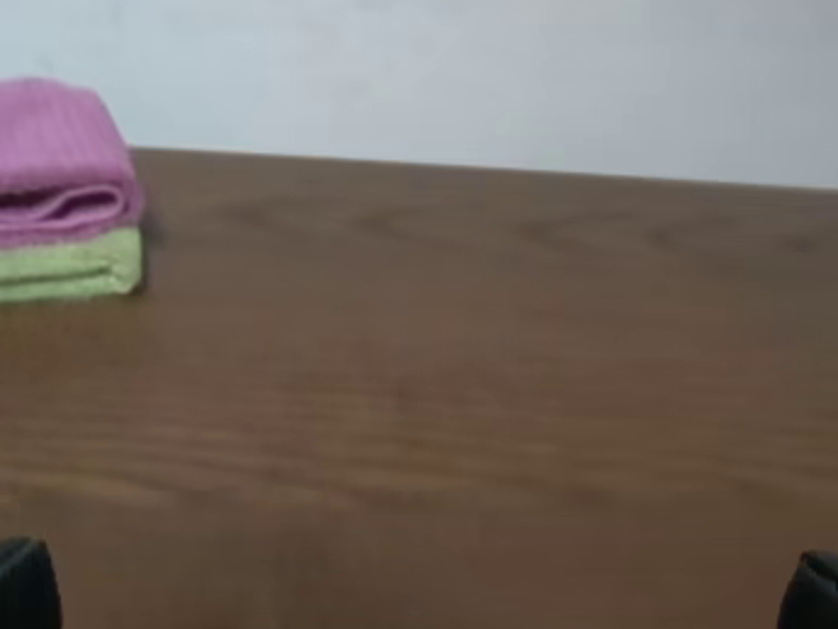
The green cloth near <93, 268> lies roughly 36.3cm from the fingertips.
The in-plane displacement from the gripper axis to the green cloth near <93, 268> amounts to 16.8cm to the left and 9.1cm down.
